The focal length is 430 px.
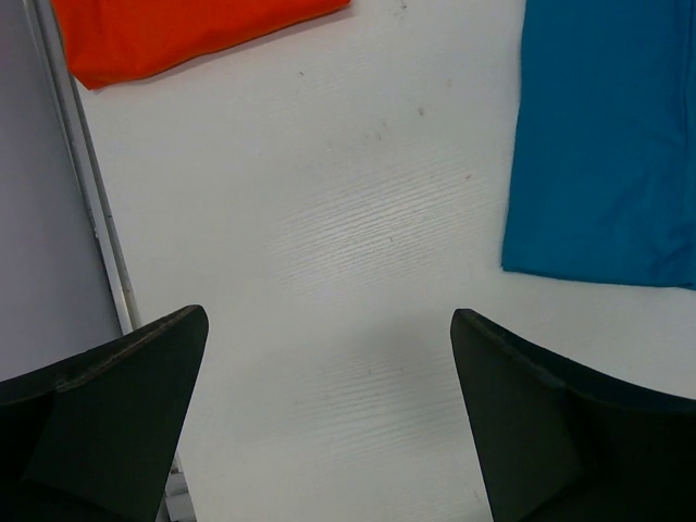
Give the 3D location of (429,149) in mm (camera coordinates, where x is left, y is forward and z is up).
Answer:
(-66, 327, 91)

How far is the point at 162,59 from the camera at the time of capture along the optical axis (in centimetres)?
34.4

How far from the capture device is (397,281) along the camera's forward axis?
329mm

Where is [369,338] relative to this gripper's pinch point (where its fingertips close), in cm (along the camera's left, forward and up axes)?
(-2.6, 18.3, -3.8)

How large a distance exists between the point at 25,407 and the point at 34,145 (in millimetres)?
401

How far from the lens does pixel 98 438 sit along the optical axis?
3.39 inches

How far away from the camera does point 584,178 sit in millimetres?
307

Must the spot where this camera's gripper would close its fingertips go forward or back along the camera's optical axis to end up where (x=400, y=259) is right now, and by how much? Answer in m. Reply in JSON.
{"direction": "forward", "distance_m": 0.180}

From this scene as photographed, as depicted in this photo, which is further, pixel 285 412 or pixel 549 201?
pixel 285 412

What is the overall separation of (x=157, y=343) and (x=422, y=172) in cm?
25.9

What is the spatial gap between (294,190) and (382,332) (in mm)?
133

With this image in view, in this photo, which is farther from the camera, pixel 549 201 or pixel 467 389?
pixel 549 201

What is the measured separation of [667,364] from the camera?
29.9 centimetres

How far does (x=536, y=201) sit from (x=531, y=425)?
0.261 meters

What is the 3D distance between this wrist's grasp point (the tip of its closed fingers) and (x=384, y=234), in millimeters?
191

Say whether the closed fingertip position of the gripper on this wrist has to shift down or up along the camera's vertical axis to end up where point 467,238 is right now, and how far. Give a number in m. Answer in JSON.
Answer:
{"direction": "up", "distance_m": 0.039}

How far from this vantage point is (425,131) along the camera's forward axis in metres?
0.328

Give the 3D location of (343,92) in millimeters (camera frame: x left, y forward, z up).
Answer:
(0, 339, 140)

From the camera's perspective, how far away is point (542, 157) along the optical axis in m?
0.312

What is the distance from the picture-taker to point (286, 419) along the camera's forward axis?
0.341 metres

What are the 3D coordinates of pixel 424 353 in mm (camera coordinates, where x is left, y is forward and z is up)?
(-62, 325, -66)

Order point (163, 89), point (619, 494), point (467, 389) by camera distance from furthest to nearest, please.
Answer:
point (163, 89) > point (467, 389) > point (619, 494)

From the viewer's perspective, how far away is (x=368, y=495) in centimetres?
33.0

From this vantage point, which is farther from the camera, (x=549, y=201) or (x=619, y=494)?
(x=549, y=201)

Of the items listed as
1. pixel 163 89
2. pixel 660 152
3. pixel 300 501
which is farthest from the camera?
pixel 163 89

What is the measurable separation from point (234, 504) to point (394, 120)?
33.6cm

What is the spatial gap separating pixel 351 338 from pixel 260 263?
0.096m
